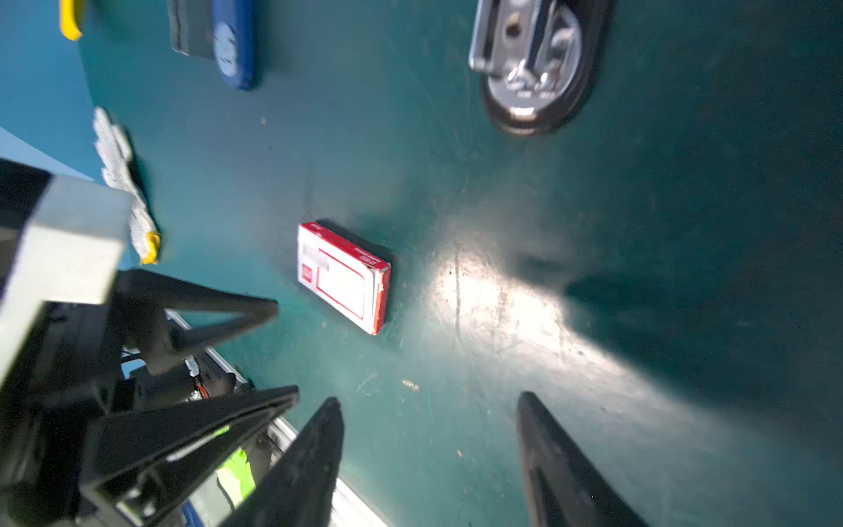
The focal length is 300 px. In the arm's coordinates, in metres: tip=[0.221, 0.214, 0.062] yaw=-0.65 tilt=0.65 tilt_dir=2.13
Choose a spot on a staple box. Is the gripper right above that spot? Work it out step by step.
Staple box: at (344, 278)
Spot straight below the gripper: (486, 335)
Gap right in the image ≈ -0.081 m
Gap up in the image ≈ 0.012 m
Image right, in the arm's axes = (cos(yaw), sin(yaw)) = (cos(-0.65), sin(-0.65)) = (0.796, -0.605)
Image up, in the arm's axes = (-sin(yaw), cos(yaw)) = (0.605, 0.796)
Move = gap right * image right + gap up * image up = -0.081 * (0.796, -0.605) + 0.012 * (0.605, 0.796) = (-0.057, 0.059) m
Target = tip + move = (0.221, 0.214) + (-0.057, 0.059) = (0.164, 0.273) m
Distance to move = sqrt((-0.057)^2 + 0.059^2) = 0.082 m
Lined up (within 0.02 m)? 0.082 >= 0.02, so no
